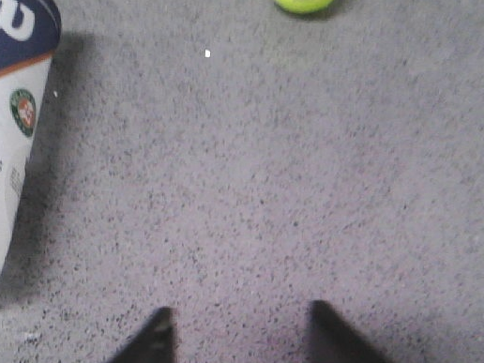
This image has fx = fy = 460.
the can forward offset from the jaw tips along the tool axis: 19.8 cm
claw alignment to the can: left 14.8 cm, up 6.9 cm
